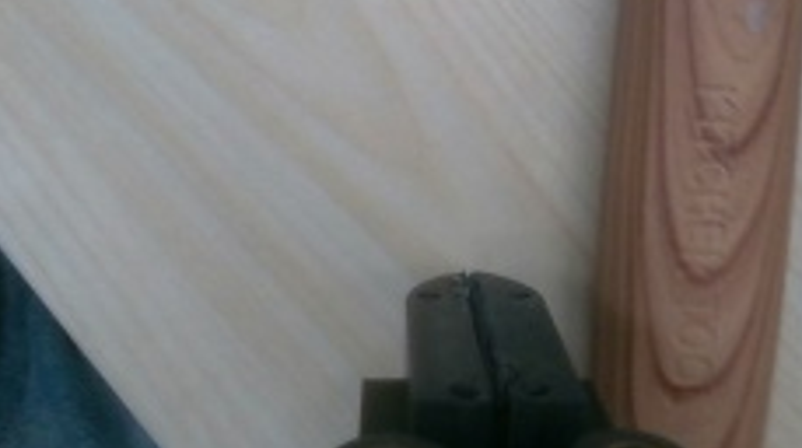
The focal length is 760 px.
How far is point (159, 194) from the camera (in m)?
0.12
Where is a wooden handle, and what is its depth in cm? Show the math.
Location: (712, 33)
Edges: (606, 170), (791, 186)
Size in pixels = √((791 - 606)² + (186 - 170)²) = 186 px
True size ≈ 2.2 cm
Distance = focal length · true size / size in pixels = 760 · 2.2 / 186 = 9.0 cm
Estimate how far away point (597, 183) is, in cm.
11.4
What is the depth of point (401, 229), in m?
0.12
